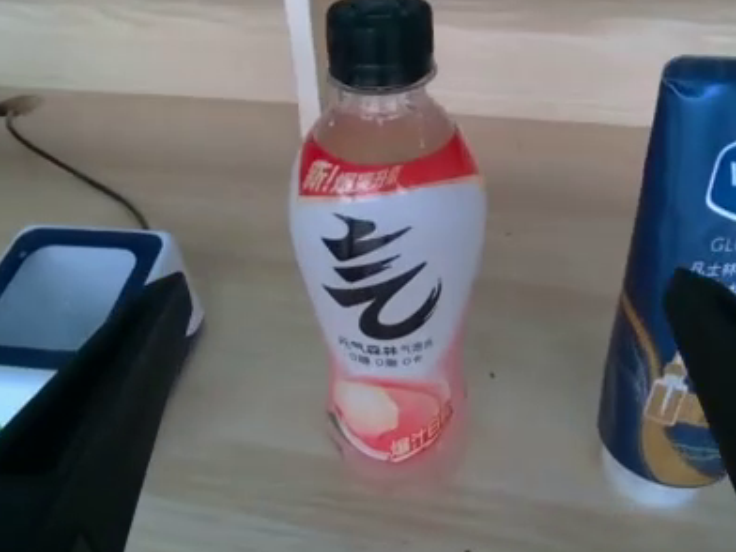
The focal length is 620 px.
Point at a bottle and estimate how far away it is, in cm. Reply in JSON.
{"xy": [385, 201], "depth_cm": 15.6}
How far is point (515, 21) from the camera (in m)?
0.460
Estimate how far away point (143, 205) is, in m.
0.458
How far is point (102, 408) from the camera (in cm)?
8.3
